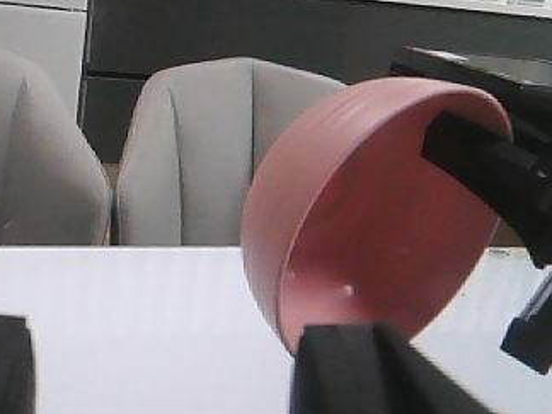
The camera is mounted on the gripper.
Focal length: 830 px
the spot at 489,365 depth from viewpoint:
792 millimetres
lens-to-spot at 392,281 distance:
399 millimetres
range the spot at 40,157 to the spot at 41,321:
411 millimetres
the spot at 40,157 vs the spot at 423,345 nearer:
the spot at 423,345
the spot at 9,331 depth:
103 millimetres
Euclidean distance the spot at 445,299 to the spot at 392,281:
24 millimetres
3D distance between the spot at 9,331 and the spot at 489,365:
734 millimetres
